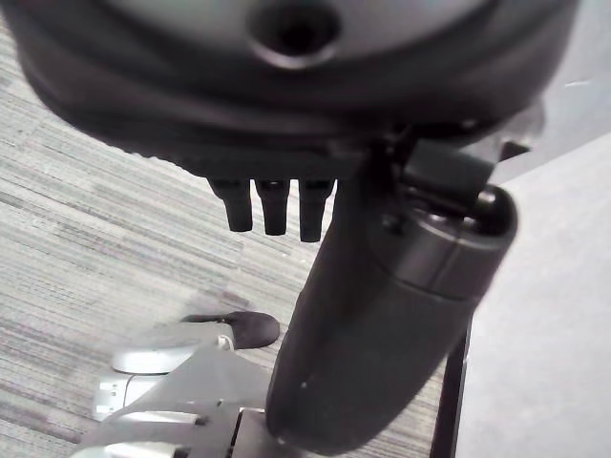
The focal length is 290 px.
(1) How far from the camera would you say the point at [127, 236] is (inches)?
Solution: The point at [127, 236] sits about 22.5 inches away.
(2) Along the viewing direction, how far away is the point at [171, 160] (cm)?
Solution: Estimated at 6.4 centimetres.
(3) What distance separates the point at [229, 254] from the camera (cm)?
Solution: Roughly 61.8 centimetres.
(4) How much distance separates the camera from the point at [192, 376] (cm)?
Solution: It's roughly 20.5 centimetres from the lens.
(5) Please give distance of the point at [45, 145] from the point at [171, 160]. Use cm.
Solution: Estimated: 73.5 centimetres.
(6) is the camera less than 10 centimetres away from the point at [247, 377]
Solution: Nope.
